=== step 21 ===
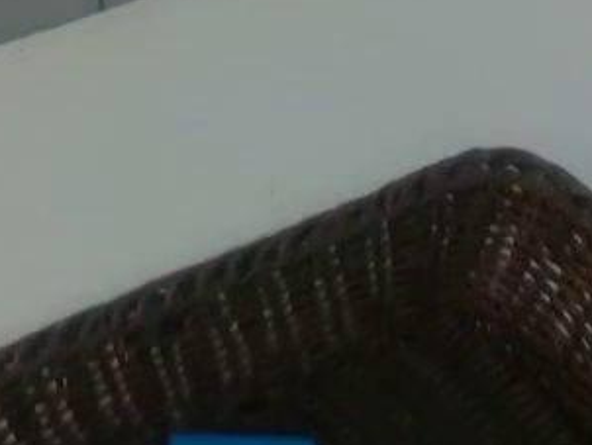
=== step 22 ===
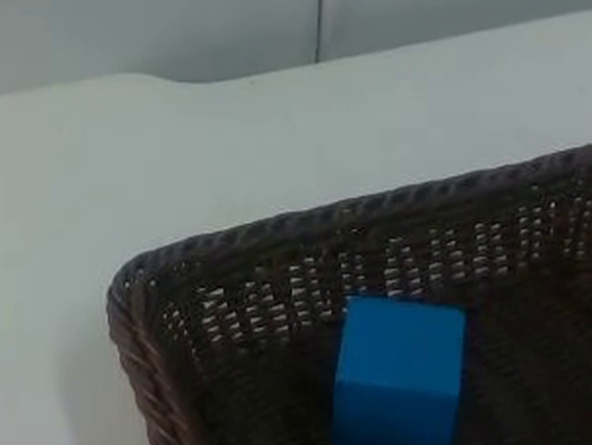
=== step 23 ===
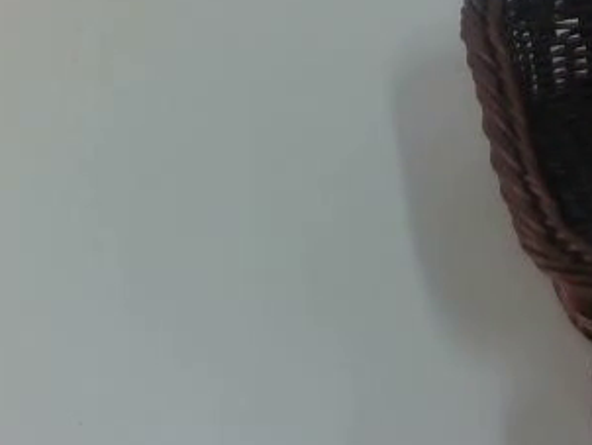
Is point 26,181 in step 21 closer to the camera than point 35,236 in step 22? Yes.
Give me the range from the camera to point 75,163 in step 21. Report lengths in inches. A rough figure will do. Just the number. 22
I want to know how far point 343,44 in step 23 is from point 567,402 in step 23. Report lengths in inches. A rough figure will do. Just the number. 9
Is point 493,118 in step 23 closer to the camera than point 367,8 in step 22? Yes.
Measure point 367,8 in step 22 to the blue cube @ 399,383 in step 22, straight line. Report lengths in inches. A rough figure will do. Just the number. 15
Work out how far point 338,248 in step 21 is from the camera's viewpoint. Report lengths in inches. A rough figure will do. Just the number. 18
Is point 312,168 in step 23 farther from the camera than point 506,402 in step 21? Yes.
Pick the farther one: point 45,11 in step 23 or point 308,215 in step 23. point 45,11 in step 23
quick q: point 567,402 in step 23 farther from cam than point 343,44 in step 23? No.
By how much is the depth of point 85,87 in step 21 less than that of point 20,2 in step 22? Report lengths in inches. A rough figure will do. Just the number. 5
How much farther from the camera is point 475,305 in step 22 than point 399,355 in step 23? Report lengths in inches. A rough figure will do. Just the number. 4
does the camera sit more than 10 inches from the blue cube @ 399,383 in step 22 Yes.
